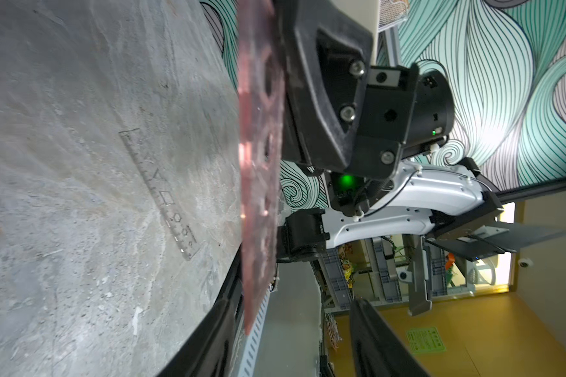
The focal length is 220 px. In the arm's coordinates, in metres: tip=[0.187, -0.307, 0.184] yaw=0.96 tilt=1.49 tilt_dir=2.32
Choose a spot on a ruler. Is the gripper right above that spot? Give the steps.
Ruler: pixel (135, 143)
Spot straight below the gripper: (31, 359)
Gap right in the image ≈ -0.046 m, ignoring height (the point only appears right of the landing spot because of the viewpoint)
Gap up in the image ≈ 0.183 m
Image right, in the arm's axes = (cos(yaw), sin(yaw)) = (cos(0.96), sin(0.96)) = (0.574, 0.819)
Image up, in the arm's axes = (-sin(yaw), cos(yaw)) = (-0.819, 0.574)
Move = gap right × image right + gap up × image up = -0.046 × (0.574, 0.819) + 0.183 × (-0.819, 0.574) = (-0.176, 0.067) m
Target = tip + move = (0.187, -0.307) + (-0.176, 0.067) = (0.011, -0.240) m
Distance to move = √((-0.176)² + 0.067²) = 0.188 m
Lined up (within 0.02 m)? 0.188 ≥ 0.02, so no
